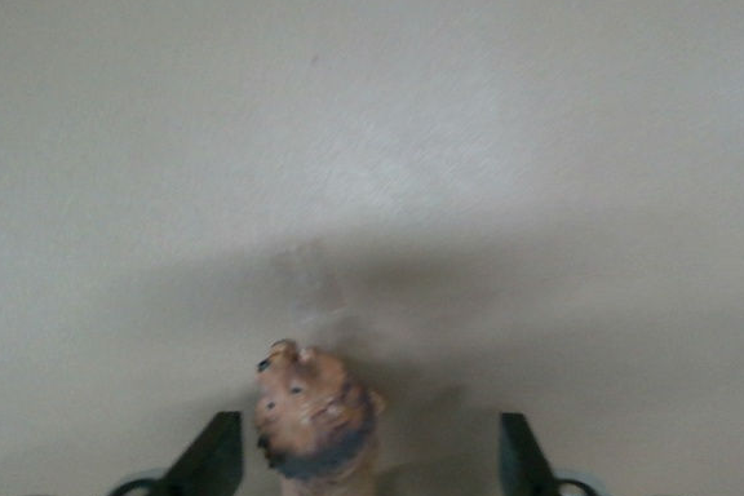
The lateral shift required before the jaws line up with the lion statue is 1.3 centimetres to the left.
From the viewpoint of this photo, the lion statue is 13.6 centimetres away.
